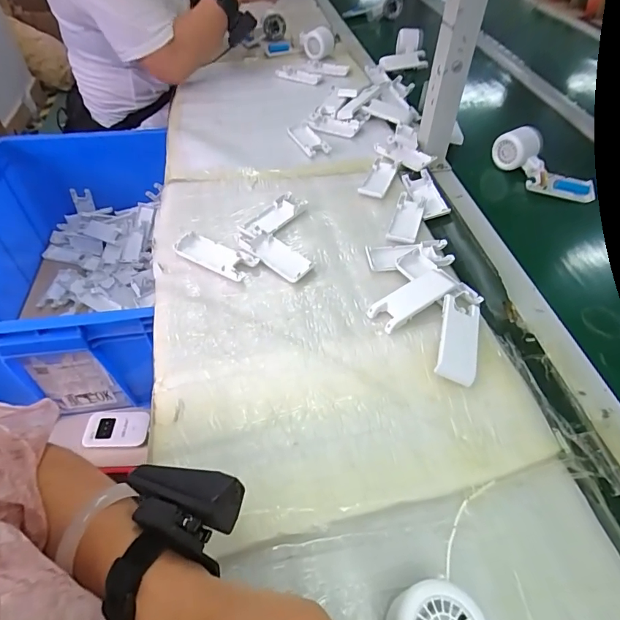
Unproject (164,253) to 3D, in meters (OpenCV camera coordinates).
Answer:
(-0.181, -0.071, 0.521)

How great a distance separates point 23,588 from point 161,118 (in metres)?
0.971

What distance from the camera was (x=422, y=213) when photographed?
0.591 m

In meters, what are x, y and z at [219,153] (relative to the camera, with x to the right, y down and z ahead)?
(-0.154, -0.268, 0.713)

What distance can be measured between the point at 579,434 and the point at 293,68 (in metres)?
0.905

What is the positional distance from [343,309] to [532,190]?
39.7 centimetres

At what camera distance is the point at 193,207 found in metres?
0.591

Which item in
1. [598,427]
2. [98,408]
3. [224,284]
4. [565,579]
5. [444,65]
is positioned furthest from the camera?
[98,408]

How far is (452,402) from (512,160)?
1.573ft

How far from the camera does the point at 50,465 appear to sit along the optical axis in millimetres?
305

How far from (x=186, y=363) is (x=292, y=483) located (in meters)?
0.161

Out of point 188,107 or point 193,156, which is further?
point 188,107

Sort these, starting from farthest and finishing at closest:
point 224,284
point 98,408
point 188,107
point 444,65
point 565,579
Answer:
point 188,107 → point 98,408 → point 444,65 → point 224,284 → point 565,579

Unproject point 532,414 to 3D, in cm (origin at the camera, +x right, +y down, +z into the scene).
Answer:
(21.1, 9.9, 39.5)

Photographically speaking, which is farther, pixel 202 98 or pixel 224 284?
pixel 202 98

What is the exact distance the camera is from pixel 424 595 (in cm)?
26.2

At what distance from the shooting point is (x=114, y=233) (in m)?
0.906

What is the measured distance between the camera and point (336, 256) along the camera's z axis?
0.546 metres

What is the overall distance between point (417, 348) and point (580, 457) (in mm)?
170

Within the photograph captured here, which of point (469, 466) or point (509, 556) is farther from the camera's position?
point (469, 466)

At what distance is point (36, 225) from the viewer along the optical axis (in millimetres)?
877

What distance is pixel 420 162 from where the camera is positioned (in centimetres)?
66.5

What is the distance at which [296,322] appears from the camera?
1.524 feet
